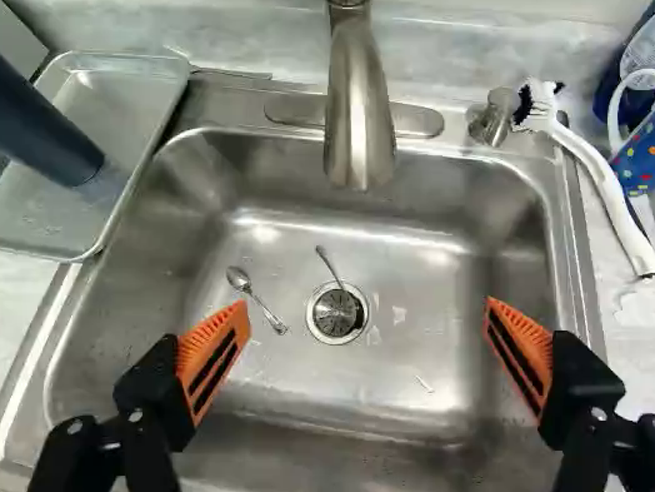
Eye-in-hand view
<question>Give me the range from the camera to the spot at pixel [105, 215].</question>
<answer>40.5 cm</answer>
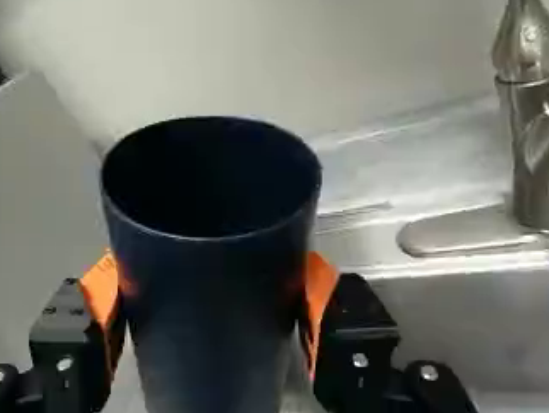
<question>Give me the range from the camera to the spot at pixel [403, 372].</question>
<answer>13.4 cm</answer>
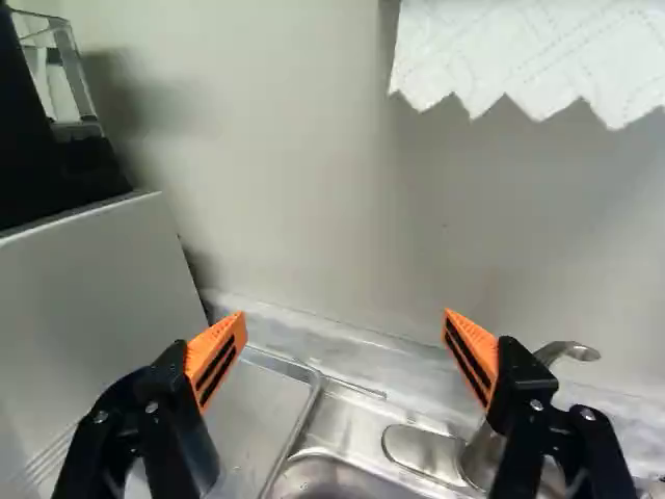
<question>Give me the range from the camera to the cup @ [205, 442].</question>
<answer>28.6 cm</answer>
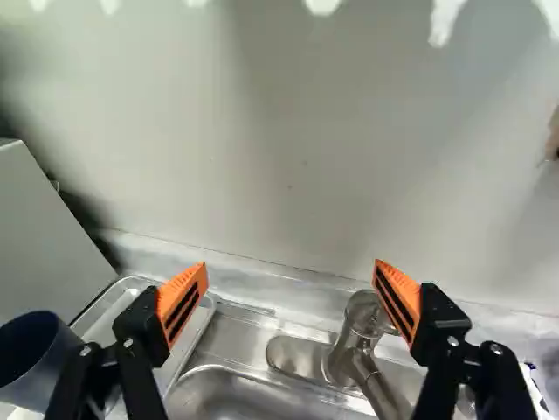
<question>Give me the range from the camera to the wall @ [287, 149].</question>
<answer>25.8 cm</answer>
